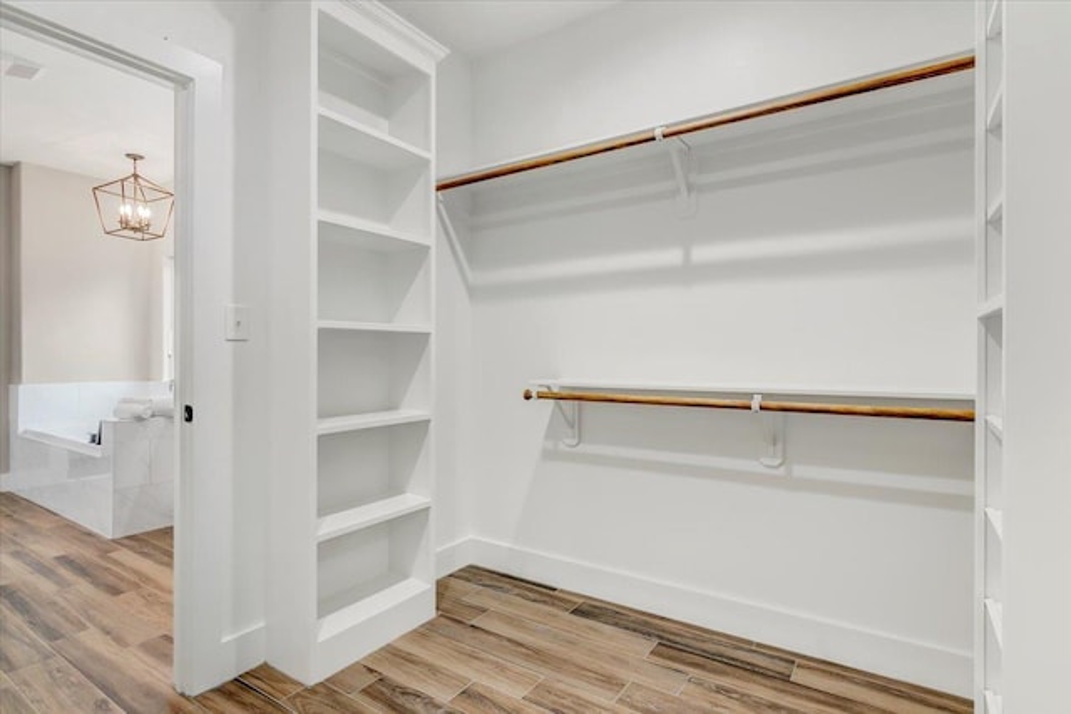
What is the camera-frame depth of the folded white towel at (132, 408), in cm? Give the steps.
Edge pixels: (113, 408), (152, 411)
Actual span parallel to the image plane ≈ 23.0 cm
Span in pixels = √((152 − 113)² + (411 − 408)²) = 39 px
Focal length ≈ 570 px
Distance = focal length × actual span / span in pixels = 570 × 23.0 / 39 = 336.2 cm
